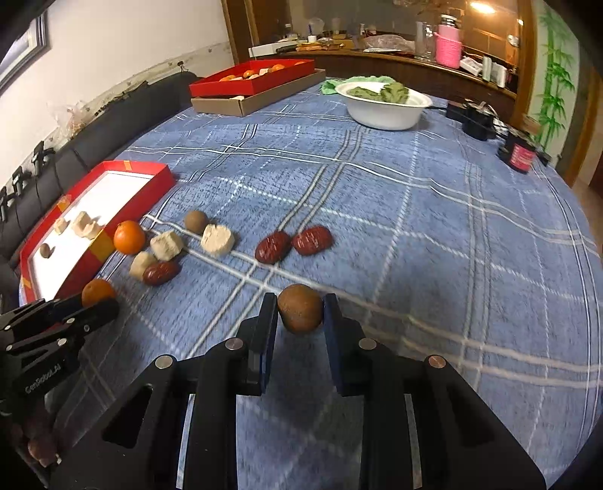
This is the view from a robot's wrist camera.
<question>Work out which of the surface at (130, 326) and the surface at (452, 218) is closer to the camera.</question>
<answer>the surface at (130, 326)</answer>
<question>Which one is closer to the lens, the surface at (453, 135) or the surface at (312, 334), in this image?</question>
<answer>the surface at (312, 334)</answer>
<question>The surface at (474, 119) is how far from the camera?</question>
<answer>25.7 cm</answer>
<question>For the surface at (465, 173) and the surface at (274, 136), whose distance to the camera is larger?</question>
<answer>the surface at (274, 136)</answer>
